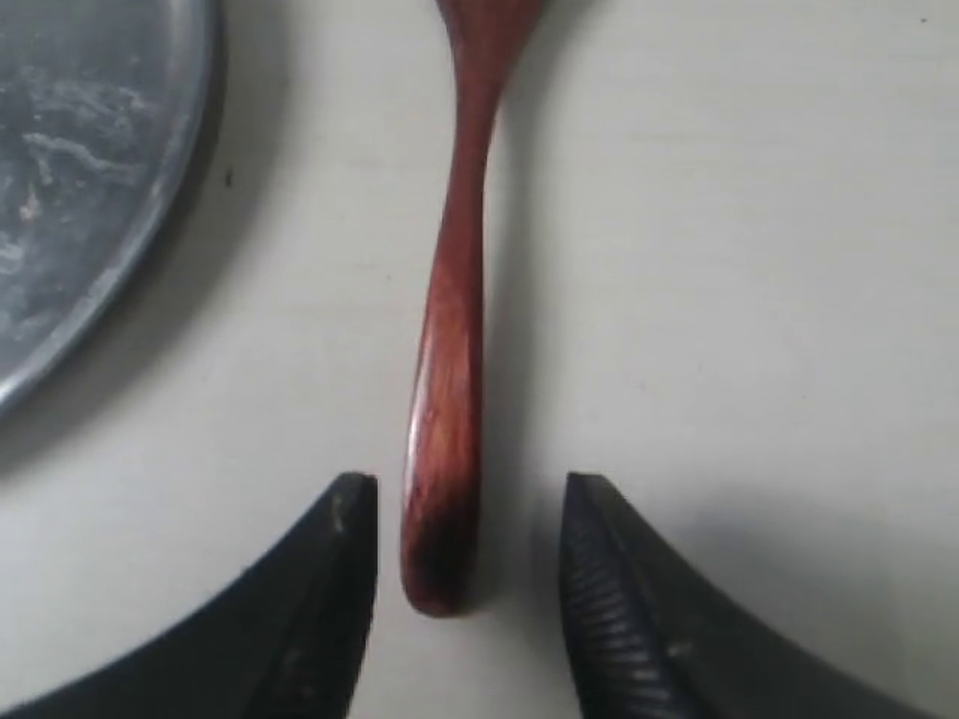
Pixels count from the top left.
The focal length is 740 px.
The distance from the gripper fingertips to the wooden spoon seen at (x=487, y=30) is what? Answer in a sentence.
The fingertips are 4.2 inches from the wooden spoon seen at (x=487, y=30).

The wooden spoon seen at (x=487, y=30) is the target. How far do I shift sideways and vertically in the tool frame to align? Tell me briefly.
Go 0.1 inches to the right and 3.0 inches up.

